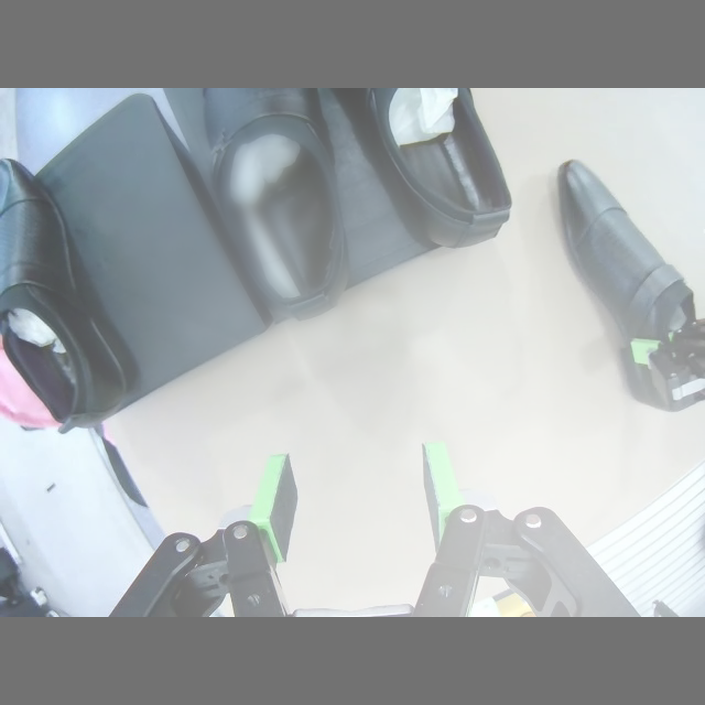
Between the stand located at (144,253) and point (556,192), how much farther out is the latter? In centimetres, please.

6.1 centimeters

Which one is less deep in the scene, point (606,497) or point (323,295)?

point (323,295)

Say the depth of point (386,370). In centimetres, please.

38.7 centimeters

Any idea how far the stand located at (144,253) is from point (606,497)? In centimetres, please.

54.5 centimeters

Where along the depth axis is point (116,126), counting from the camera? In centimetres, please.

26.3 centimeters

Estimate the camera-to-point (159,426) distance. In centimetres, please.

40.3 centimeters

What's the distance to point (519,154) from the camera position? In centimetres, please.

36.2 centimeters

